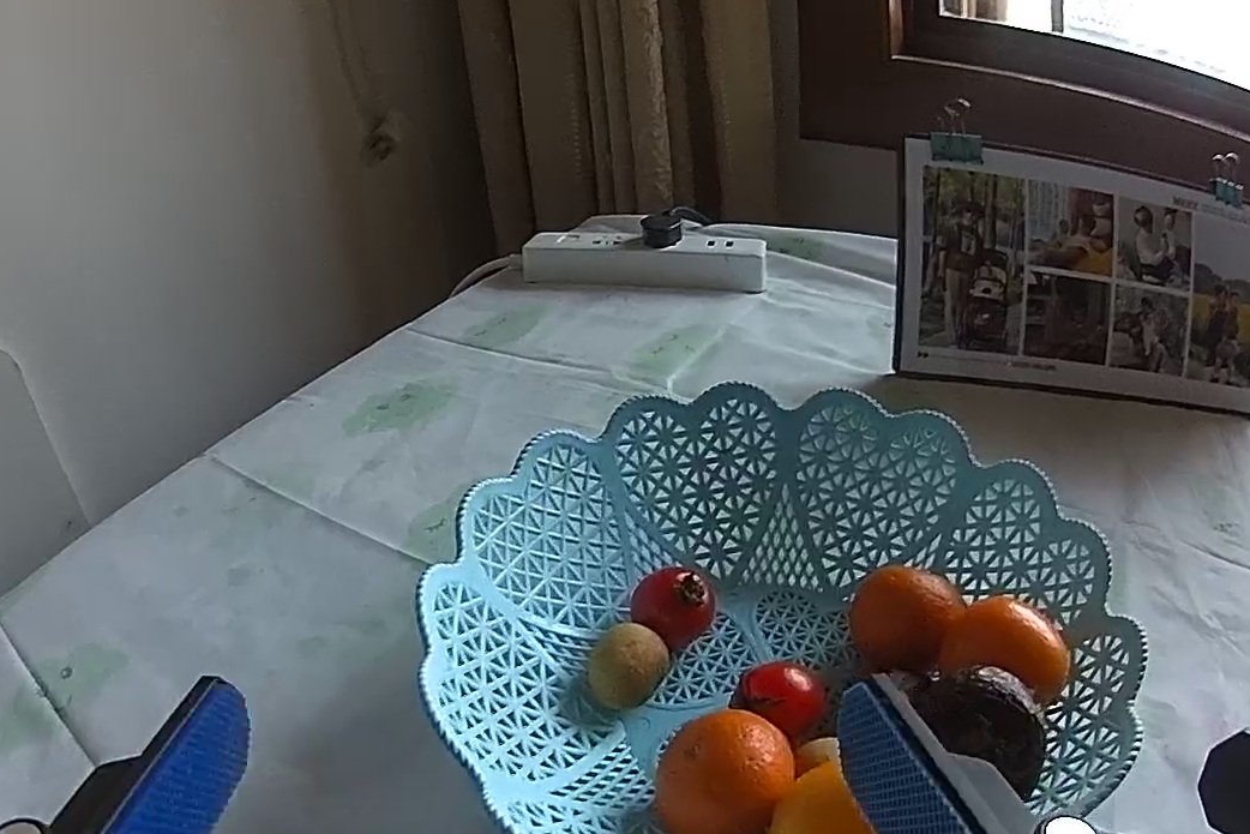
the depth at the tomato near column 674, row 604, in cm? 23.3 centimetres
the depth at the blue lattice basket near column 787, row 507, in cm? 27.7 centimetres
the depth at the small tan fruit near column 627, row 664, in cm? 22.0 centimetres
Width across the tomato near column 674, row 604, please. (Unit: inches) 1.1 inches
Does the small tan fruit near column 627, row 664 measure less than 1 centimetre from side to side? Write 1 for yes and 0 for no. 0
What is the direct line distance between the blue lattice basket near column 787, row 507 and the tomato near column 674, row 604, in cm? 7.5 centimetres
